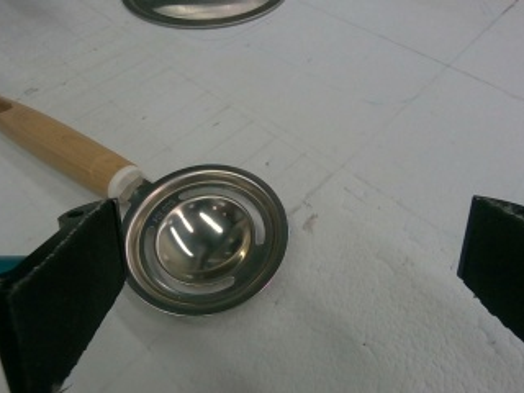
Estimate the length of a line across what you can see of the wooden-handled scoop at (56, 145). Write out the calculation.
Actual span ≈ 2.0 cm
Edge pixels: (47, 161), (67, 127)
Span in the image = √((67 − 47)² + (161 − 127)²) = 39 px
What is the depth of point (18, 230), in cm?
16.4
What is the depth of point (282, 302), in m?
0.142
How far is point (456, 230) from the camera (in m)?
0.160
